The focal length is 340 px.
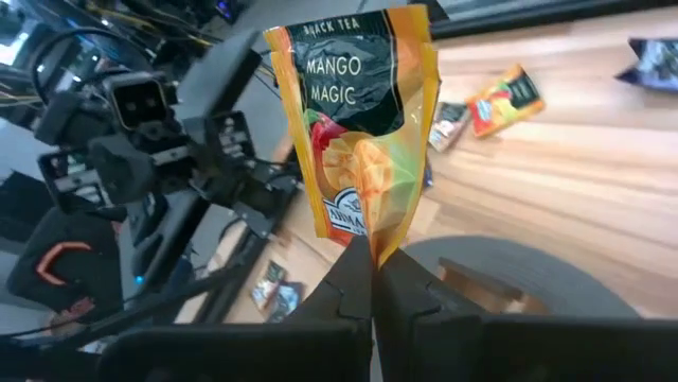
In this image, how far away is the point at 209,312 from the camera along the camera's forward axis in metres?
0.646

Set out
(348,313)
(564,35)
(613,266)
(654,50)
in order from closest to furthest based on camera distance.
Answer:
(348,313) < (613,266) < (654,50) < (564,35)

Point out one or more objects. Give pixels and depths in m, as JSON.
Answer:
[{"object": "orange tea sachet", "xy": [358, 129], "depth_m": 0.100}]

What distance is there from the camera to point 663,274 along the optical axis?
0.245 meters

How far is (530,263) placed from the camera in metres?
0.308

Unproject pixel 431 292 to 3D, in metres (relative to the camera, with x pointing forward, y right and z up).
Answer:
(0.069, 0.019, -0.020)

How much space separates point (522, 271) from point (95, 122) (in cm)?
44.8

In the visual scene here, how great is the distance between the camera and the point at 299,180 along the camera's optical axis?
0.635m

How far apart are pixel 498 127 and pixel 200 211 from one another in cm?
73.6

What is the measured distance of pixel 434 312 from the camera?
6.1 cm

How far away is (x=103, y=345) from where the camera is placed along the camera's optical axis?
530 millimetres

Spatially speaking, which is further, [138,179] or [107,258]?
[107,258]

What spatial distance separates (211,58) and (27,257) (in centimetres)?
148.9

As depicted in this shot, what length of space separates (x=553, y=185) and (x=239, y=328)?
1.196 ft

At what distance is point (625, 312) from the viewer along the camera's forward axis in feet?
0.816

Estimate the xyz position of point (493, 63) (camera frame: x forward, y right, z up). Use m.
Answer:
(0.448, 0.207, 0.170)

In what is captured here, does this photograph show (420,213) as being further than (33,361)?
No

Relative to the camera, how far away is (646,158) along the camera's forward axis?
283 mm
